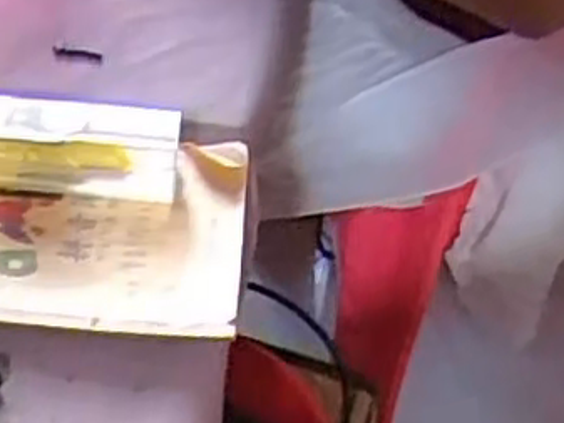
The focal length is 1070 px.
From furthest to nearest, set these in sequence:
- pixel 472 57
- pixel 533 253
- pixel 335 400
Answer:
pixel 533 253, pixel 472 57, pixel 335 400

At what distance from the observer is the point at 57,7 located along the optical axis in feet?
2.201

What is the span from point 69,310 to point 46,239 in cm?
5.2

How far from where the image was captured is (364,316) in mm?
967

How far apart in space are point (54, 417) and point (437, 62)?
48.7 centimetres

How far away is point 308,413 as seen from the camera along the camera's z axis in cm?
72.5

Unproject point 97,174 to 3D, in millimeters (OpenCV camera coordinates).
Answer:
(-92, -18, 534)

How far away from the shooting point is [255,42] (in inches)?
27.03

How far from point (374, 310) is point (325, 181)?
16.0 centimetres

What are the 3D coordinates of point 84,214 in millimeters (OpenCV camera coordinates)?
(-97, 2, 520)

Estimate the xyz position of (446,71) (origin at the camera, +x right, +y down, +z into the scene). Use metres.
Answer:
(0.123, -0.106, 0.821)

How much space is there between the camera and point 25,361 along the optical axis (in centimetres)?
45.0

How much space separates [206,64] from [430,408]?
591mm

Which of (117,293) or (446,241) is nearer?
(117,293)

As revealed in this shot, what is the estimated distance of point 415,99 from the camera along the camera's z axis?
0.827 meters

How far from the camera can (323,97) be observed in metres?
0.854

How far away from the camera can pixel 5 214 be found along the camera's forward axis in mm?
513

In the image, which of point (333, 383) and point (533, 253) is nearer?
point (333, 383)

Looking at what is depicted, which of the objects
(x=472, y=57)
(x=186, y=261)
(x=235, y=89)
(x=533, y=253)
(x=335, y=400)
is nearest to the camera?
(x=186, y=261)

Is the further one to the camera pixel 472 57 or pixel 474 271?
pixel 474 271

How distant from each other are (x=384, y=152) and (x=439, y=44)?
0.094 metres

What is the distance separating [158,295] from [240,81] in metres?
0.191

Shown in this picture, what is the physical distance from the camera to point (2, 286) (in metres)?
0.471
